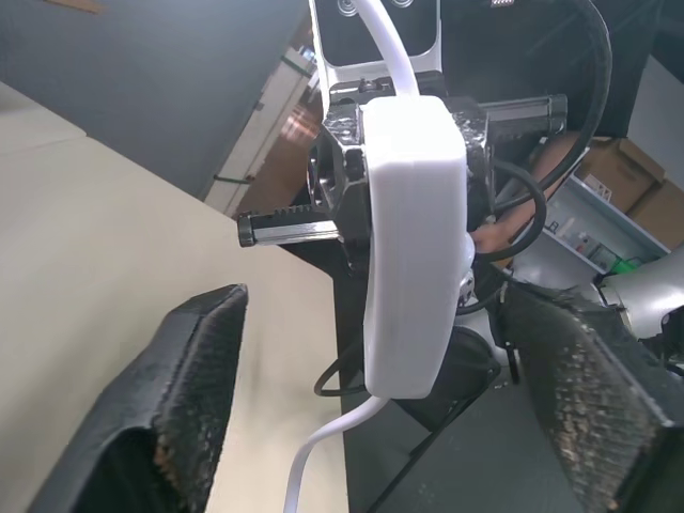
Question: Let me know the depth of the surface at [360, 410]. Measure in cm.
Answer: Roughly 12.0 cm from the viewpoint.

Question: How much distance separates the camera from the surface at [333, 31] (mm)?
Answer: 149 mm.

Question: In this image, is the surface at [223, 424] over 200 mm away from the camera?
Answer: No

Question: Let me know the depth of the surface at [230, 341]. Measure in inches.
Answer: I'd estimate 3.4 in.

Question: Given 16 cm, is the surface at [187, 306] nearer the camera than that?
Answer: Yes

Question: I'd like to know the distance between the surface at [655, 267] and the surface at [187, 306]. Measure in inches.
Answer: I get 13.7 in.

